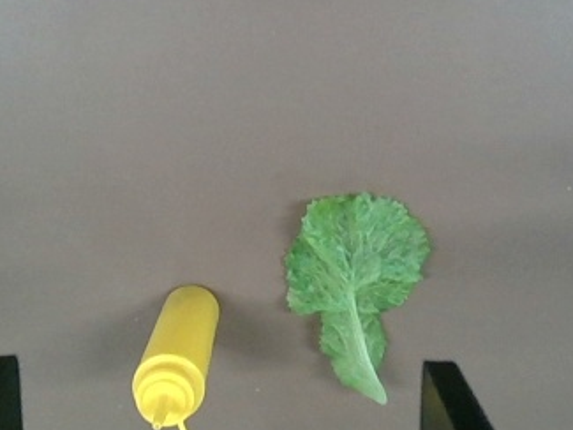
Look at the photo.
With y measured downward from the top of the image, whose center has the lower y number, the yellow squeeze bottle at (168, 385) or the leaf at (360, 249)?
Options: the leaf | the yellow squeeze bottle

the leaf

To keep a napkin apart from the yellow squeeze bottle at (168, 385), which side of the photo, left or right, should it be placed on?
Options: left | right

right

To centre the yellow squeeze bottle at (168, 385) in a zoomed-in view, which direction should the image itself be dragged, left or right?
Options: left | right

right

